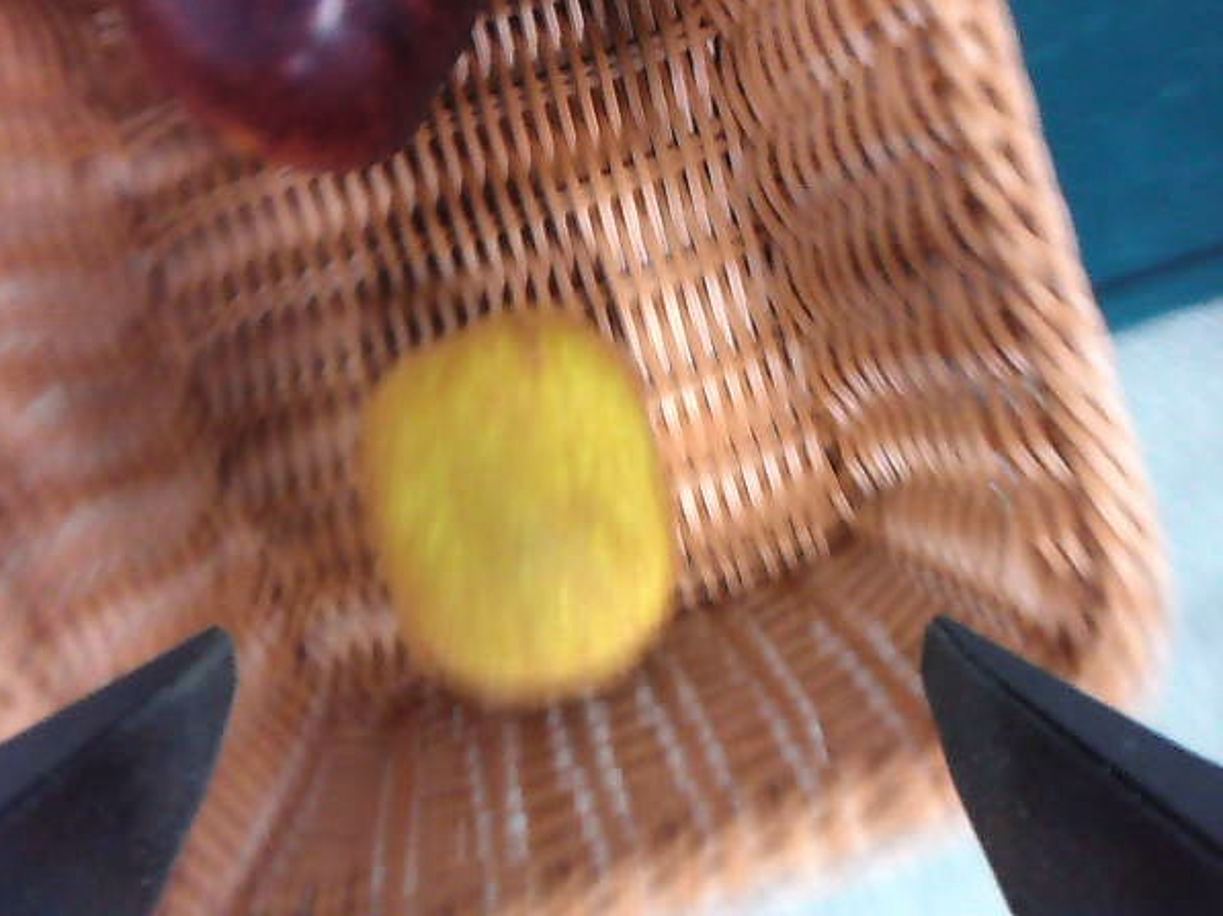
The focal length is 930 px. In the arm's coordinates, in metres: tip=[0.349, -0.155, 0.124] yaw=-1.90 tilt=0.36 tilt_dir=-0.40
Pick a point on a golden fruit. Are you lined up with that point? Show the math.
Golden fruit: at (517, 505)
Where the gripper would land: (582, 588)
Offset right in the image ≈ -0.011 m
Offset up in the image ≈ 0.015 m
Image right, in the arm's axes = (cos(yaw), sin(yaw)) = (cos(-1.90), sin(-1.90)) = (-0.323, -0.946)
Image up, in the arm's axes = (-sin(yaw), cos(yaw)) = (0.946, -0.323)
Move = offset right × image right + offset up × image up = -0.011 × (-0.323, -0.946) + 0.015 × (0.946, -0.323) = (0.018, 0.006) m
Target = tip + move = (0.349, -0.155) + (0.018, 0.006) = (0.367, -0.149) m
Distance to move = √(0.018² + 0.006²) = 0.019 m
Lined up (within 0.02 m)? 0.019 < 0.02, so yes
